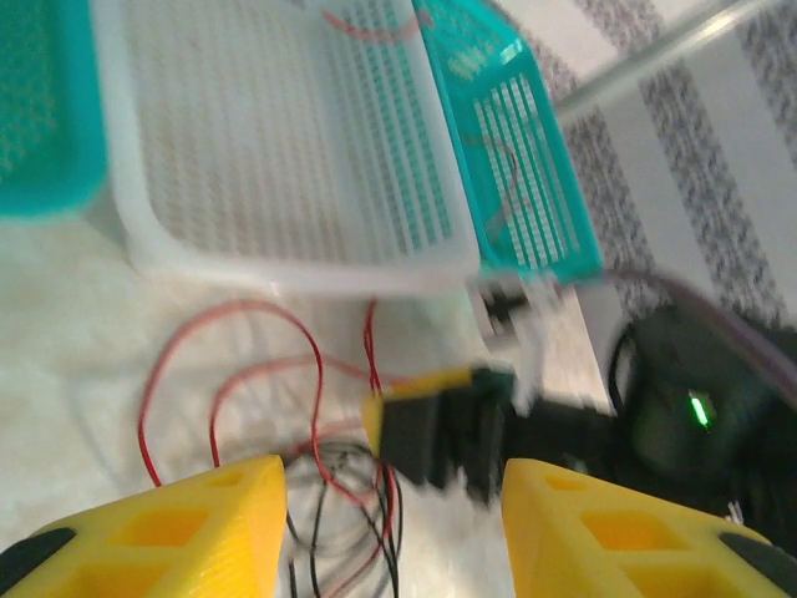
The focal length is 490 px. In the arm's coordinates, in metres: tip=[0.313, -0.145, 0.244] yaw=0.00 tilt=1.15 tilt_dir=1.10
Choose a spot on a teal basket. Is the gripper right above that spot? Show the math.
Teal basket: pixel (54, 165)
Where the gripper would land: (62, 530)
Gap right in the image ≈ -0.065 m
Gap up in the image ≈ 0.128 m
Image right, in the arm's axes = (cos(yaw), sin(yaw)) = (cos(0.00), sin(0.00)) = (1.000, 0.000)
Image up, in the arm's axes = (-sin(yaw), cos(yaw)) = (0.000, 1.000)
Move = gap right * image right + gap up * image up = -0.065 * (1.000, 0.000) + 0.128 * (0.000, 1.000) = (-0.065, 0.128) m
Goal = tip + move = (0.313, -0.145) + (-0.065, 0.128) = (0.248, -0.017) m
Distance to move = sqrt((-0.065)^2 + 0.128^2) = 0.144 m
Lined up (within 0.02 m)? 0.144 >= 0.02, so no
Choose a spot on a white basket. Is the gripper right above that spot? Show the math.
White basket: pixel (283, 158)
Where the gripper would land: (62, 530)
Gap right in the image ≈ 0.078 m
Gap up in the image ≈ 0.286 m
Image right, in the arm's axes = (cos(yaw), sin(yaw)) = (cos(0.00), sin(0.00)) = (1.000, 0.000)
Image up, in the arm's axes = (-sin(yaw), cos(yaw)) = (0.000, 1.000)
Move = gap right * image right + gap up * image up = 0.078 * (1.000, 0.000) + 0.286 * (0.000, 1.000) = (0.078, 0.286) m
Goal = tip + move = (0.313, -0.145) + (0.078, 0.286) = (0.391, 0.141) m
Distance to move = sqrt(0.078^2 + 0.286^2) = 0.296 m
Lined up (within 0.02 m)? 0.296 >= 0.02, so no
